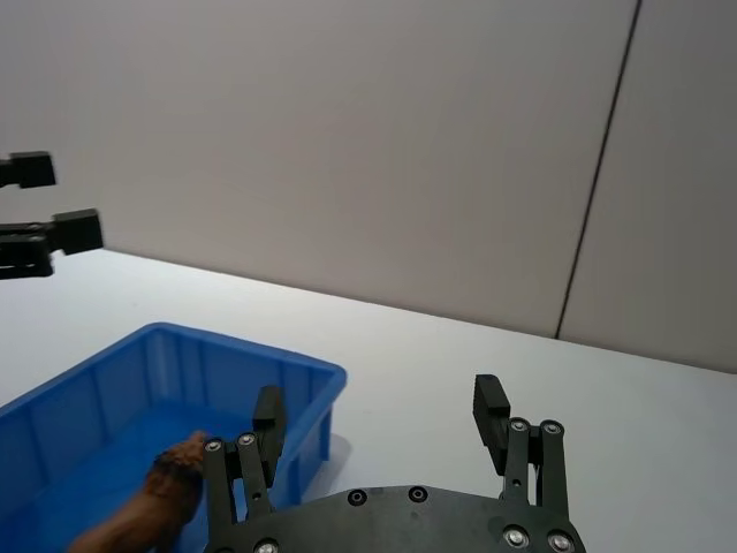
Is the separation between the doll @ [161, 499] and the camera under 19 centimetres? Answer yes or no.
No
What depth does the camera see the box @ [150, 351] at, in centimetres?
Approx. 37.1 centimetres
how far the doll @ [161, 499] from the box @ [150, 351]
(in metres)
Approx. 0.159 metres
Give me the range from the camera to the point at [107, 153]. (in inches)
Approx. 25.7 inches
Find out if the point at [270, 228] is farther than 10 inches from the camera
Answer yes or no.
Yes
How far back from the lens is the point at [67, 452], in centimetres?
Approx. 30.9 centimetres
